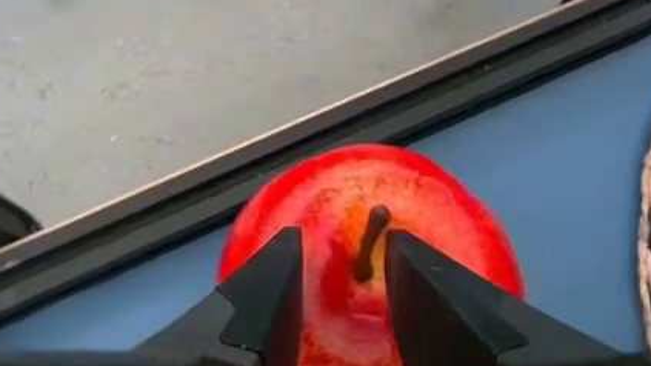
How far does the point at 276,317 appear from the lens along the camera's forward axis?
0.07 metres

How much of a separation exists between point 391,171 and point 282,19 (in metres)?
1.16

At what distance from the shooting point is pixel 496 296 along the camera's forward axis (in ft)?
0.25

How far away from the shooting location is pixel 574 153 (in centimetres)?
19.6

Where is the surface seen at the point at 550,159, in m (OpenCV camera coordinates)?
(0.086, -0.009, 0.195)

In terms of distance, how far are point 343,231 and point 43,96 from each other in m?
1.25

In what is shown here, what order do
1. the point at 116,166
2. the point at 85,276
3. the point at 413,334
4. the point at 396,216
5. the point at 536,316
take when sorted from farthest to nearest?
1. the point at 116,166
2. the point at 85,276
3. the point at 396,216
4. the point at 413,334
5. the point at 536,316

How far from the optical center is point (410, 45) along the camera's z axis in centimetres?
116.5

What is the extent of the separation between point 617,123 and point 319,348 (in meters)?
0.16

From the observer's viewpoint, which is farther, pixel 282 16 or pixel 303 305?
pixel 282 16

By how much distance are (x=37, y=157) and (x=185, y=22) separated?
472 mm

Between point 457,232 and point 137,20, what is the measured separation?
4.197 ft

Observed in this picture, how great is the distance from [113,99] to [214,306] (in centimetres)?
118.8

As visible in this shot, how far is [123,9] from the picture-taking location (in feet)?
4.03

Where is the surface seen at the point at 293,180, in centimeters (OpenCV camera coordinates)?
(-0.8, -0.1, 12.0)

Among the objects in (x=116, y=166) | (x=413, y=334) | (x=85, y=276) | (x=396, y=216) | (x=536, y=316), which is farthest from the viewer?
(x=116, y=166)

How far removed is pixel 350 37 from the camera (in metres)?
1.18

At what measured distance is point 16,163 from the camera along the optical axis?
107.9 cm

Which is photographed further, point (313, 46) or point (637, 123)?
point (313, 46)

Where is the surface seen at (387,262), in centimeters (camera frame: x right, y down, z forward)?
(1.3, 1.7, 10.9)

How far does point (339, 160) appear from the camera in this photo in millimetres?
121

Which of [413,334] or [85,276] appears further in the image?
[85,276]

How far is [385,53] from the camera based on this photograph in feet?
3.81
